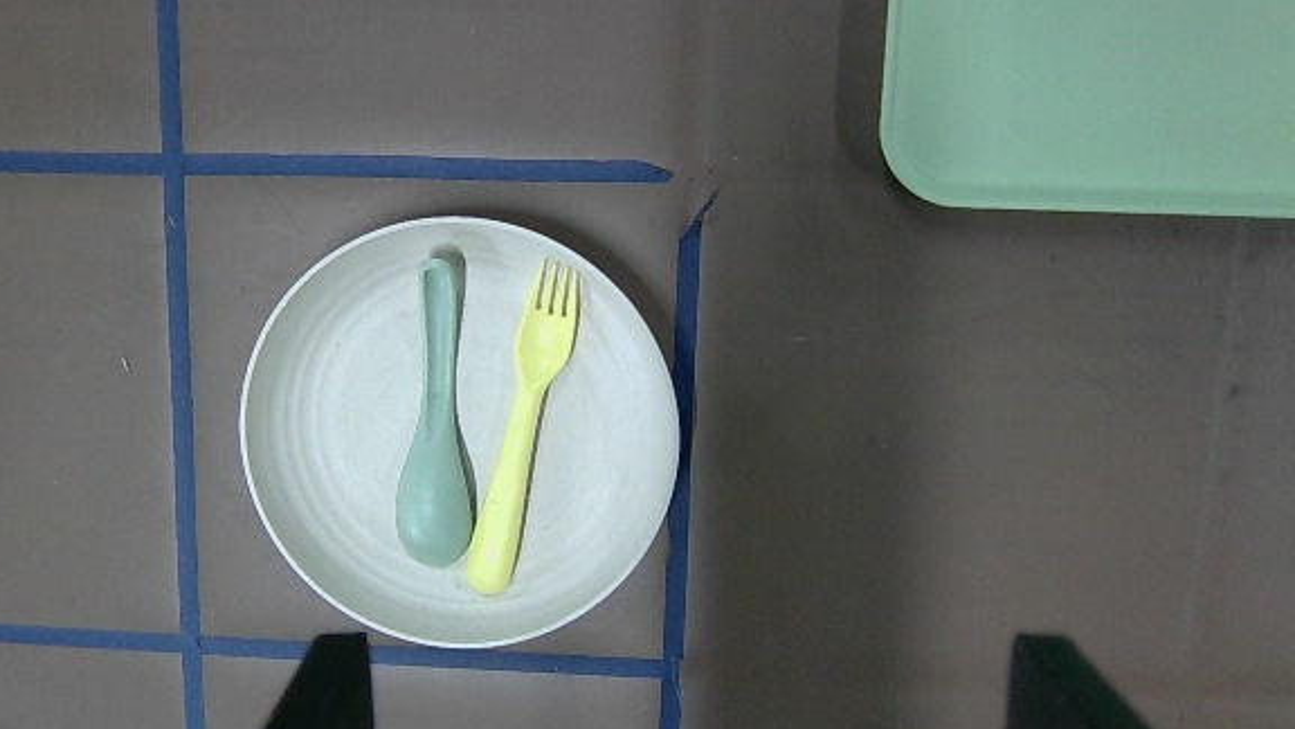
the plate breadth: 0.203 m
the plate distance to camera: 0.503 m
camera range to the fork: 0.485 m
